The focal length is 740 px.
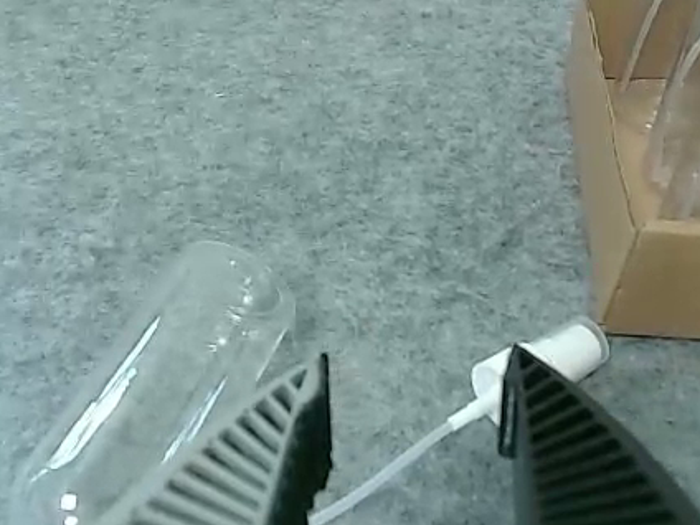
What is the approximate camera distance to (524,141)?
32.9cm

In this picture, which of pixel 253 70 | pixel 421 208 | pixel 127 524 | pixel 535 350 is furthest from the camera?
pixel 253 70

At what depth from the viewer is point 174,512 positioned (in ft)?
0.30

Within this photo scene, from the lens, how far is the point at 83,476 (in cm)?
20.3

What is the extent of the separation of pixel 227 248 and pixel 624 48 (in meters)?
0.20

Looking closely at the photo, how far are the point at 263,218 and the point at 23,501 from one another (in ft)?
0.43

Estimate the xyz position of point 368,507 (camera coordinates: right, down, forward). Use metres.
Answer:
(0.006, 0.073, 0.223)

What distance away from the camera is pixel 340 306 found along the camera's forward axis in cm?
27.5

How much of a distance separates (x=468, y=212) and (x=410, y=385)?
0.282 feet

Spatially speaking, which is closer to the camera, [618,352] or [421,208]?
[618,352]

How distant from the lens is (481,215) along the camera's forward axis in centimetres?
30.1

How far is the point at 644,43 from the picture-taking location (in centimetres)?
32.8

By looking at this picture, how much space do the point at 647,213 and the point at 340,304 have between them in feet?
0.42

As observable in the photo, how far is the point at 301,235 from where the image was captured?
0.30m

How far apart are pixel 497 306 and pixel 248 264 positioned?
0.308 ft

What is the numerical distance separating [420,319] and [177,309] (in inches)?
3.30

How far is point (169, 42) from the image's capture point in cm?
39.7

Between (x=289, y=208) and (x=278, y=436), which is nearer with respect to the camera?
(x=278, y=436)

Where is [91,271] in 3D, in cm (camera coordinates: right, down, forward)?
(-9.9, 0.3, 29.6)

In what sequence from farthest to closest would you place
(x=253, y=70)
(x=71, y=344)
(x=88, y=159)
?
(x=253, y=70), (x=88, y=159), (x=71, y=344)

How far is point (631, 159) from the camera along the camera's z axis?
315 millimetres

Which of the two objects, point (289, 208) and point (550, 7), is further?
point (550, 7)

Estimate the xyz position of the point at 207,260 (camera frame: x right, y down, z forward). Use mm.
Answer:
(-50, -1, 266)
